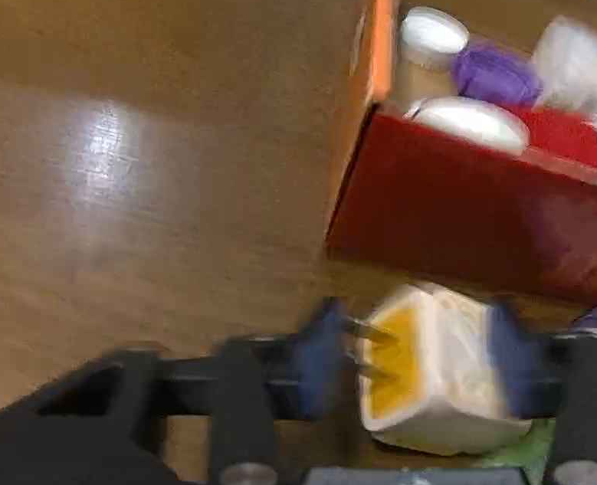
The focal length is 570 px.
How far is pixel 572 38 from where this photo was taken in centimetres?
31.0

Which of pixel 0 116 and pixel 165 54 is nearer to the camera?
pixel 0 116

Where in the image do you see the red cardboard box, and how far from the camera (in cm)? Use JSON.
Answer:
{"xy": [575, 227], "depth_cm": 18.6}

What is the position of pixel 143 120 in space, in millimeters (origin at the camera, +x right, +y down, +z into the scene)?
(-69, -51, 241)

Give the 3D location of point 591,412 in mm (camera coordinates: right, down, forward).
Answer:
(40, 26, 72)

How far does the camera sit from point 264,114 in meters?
0.263

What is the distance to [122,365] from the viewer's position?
0.095m

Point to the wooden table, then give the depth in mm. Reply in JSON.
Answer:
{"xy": [38, 135], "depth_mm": 221}

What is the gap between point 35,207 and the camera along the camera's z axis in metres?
0.200

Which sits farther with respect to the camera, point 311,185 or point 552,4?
point 552,4

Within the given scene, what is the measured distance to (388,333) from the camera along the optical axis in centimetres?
15.2

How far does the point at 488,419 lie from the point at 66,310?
133 millimetres

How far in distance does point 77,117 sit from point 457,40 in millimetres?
219

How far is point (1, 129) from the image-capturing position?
0.716 ft

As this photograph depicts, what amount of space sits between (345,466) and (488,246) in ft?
0.308

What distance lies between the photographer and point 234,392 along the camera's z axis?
8.7cm

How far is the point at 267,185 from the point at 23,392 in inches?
5.00

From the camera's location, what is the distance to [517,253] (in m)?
0.200

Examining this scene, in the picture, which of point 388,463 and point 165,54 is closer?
point 388,463

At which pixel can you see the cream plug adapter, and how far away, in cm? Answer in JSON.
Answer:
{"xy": [437, 376], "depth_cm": 13.5}
